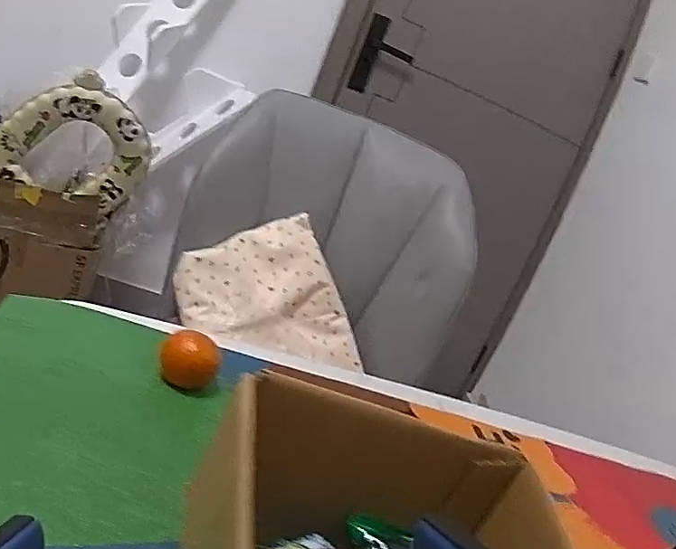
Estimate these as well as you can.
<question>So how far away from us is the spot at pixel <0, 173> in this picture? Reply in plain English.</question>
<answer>Along the camera's viewing axis, the spot at pixel <0, 173> is 1.490 m out.</answer>
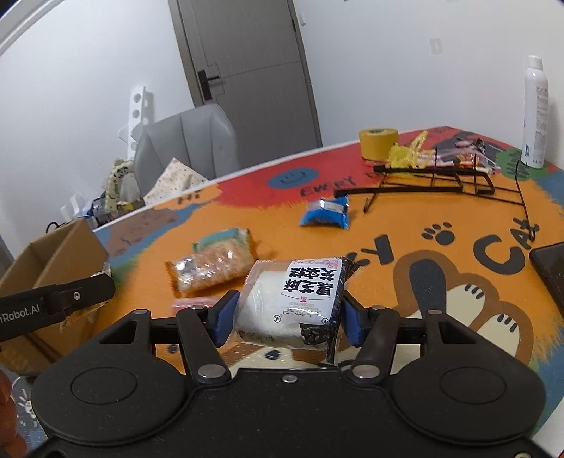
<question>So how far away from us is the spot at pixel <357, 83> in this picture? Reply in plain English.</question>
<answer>Along the camera's viewing axis, the spot at pixel <357, 83> is 1.168 m out.</answer>
